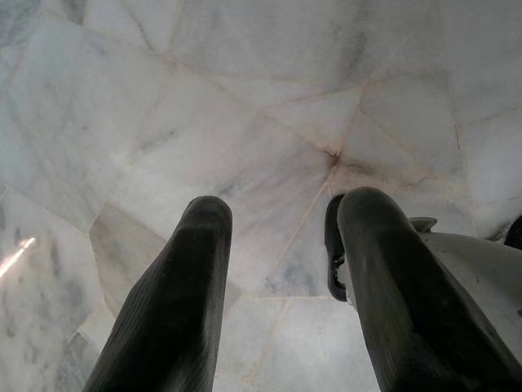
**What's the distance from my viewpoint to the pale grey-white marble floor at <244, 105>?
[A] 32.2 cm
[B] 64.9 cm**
B

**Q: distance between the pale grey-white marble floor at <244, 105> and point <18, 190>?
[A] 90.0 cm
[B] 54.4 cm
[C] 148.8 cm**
B

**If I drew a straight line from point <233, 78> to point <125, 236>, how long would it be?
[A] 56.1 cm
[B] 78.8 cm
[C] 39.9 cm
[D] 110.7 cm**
C

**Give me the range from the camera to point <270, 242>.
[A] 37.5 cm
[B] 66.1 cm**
B

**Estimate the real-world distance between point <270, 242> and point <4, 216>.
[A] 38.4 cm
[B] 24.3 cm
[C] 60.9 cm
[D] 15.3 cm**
C

